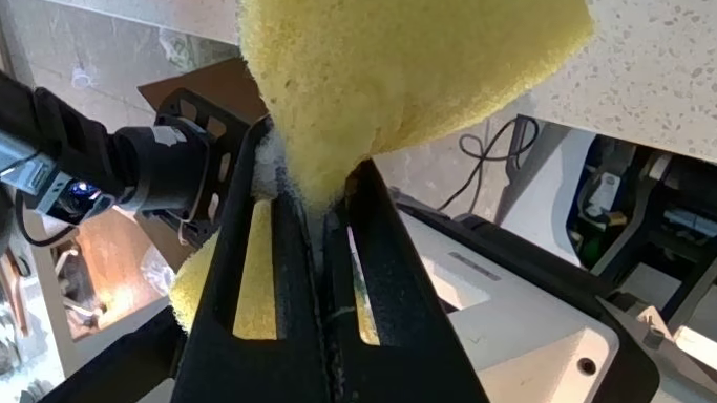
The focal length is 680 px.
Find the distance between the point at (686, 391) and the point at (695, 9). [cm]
Best guess: 22.5 centimetres.
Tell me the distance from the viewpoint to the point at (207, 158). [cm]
The camera is 66.9 centimetres from the point at (207, 158).
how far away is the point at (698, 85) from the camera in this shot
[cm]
That's 36.2 centimetres.
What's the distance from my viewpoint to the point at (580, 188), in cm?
The point at (580, 188) sits about 116.9 centimetres away.
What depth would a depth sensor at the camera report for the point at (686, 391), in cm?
Approximately 44.0 centimetres.
